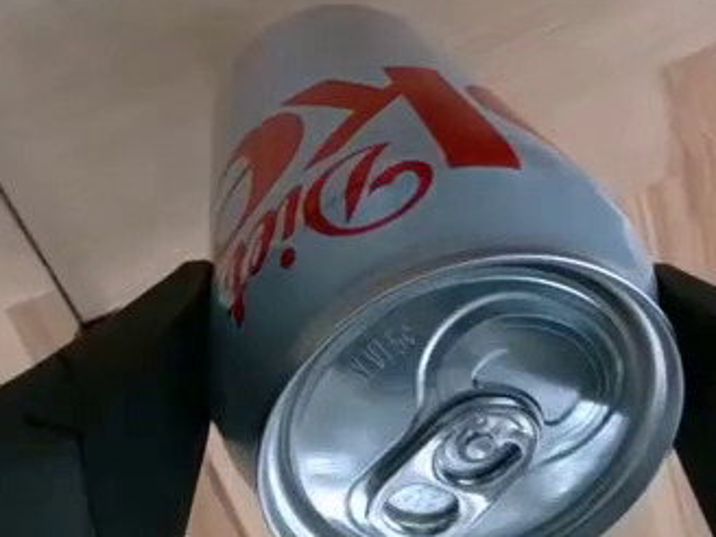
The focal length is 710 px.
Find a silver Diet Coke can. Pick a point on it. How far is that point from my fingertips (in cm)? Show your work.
Where the fingertips would meet: at (449, 292), depth ≈ 10.9 cm
Silver Diet Coke can: at (420, 215), depth ≈ 8.0 cm
Forward = object depth − fingertip depth = 8.0 − 10.9 = -2.9 cm
Right of the fingertips ≈ -0.6 cm
Down from the fingertips ≈ -1.4 cm
Distance = √(forward² + right² + down²) = √((-2.9)² + (-0.6)² + (-1.4)²) = 3.3 cm
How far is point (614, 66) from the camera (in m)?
0.227
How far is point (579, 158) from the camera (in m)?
0.283
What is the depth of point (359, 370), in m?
0.078
